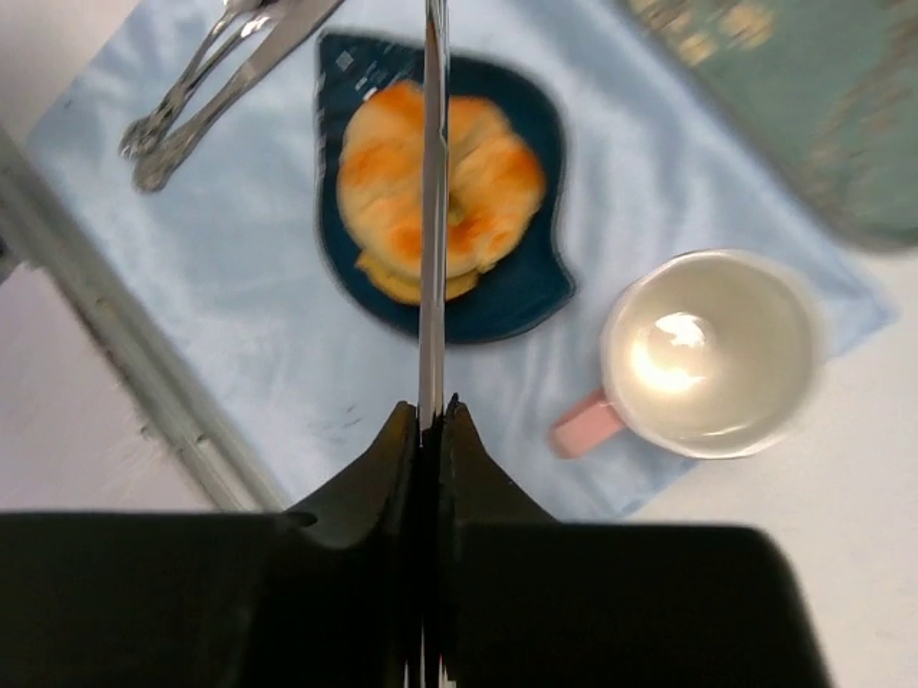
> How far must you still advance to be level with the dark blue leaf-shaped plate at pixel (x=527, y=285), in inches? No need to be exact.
About 6 in
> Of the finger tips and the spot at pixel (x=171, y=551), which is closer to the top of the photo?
The finger tips
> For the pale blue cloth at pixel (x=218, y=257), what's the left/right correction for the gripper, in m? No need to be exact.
Left: 0.16 m
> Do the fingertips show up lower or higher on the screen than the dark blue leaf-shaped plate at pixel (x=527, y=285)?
Lower
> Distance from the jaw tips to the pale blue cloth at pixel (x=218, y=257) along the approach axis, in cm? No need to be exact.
About 21 cm
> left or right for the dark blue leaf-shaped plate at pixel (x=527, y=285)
Right
